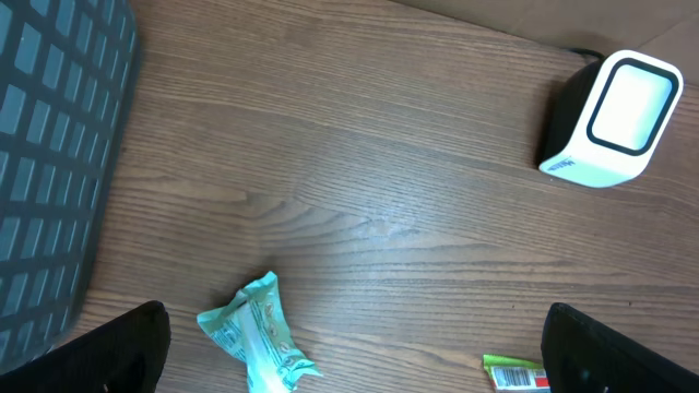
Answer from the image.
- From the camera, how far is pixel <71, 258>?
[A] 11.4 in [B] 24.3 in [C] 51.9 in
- A
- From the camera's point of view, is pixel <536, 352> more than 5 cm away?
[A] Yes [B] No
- A
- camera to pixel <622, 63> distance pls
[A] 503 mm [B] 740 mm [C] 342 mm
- C
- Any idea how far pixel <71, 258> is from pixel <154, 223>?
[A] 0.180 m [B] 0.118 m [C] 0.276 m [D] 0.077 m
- D
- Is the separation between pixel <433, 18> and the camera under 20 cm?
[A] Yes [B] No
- B
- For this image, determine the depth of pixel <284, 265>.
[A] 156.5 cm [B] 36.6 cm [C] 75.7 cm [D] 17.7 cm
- B
